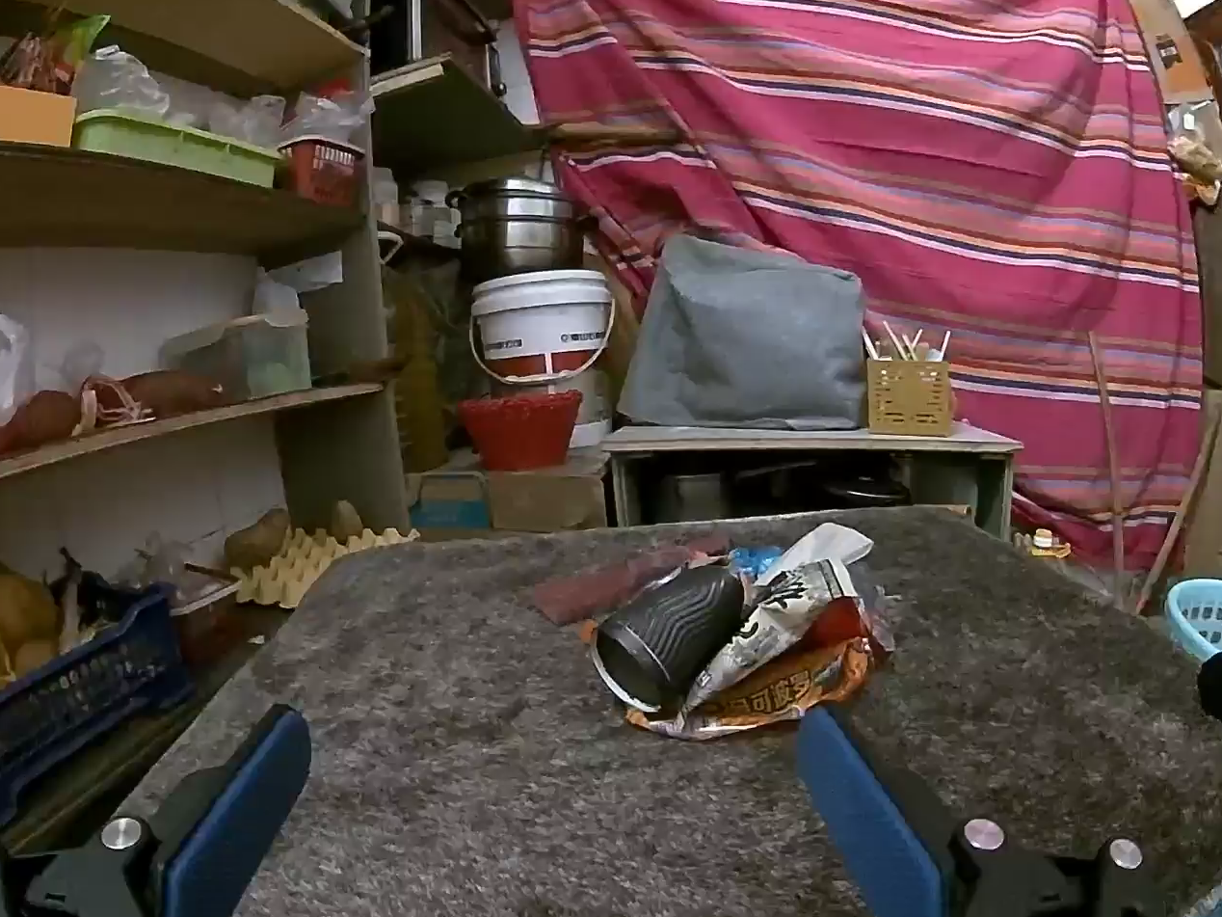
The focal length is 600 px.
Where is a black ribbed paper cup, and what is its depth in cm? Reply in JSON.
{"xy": [672, 638], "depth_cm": 29.9}
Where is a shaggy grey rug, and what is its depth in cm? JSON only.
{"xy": [551, 894], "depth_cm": 21.3}
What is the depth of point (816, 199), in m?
1.085
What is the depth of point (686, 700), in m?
0.301
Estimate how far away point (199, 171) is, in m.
0.508
